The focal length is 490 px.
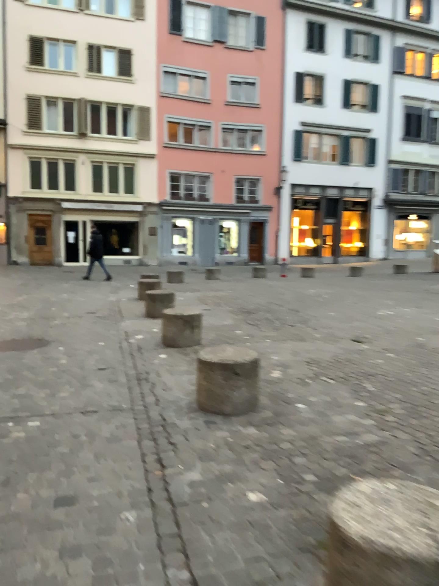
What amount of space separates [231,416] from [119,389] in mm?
1163

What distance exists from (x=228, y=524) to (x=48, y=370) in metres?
2.98

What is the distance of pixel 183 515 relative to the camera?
2344 mm

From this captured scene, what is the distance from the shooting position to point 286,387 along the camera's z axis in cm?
433

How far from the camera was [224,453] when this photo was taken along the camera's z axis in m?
3.01

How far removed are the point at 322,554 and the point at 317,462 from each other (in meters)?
0.85

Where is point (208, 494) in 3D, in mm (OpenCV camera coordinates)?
(-54, 1070, 2527)

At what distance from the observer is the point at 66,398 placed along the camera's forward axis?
13.0ft

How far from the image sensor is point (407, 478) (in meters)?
2.67

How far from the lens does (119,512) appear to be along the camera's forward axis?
92.4 inches

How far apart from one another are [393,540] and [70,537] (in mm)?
1395

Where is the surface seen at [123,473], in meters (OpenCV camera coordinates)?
(-0.53, 1.04, 2.74)

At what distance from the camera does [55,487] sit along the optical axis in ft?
8.42

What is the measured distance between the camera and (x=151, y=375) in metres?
4.70

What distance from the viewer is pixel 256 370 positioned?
369 cm

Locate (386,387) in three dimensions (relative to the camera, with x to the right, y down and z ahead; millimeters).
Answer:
(1457, 870, 4258)
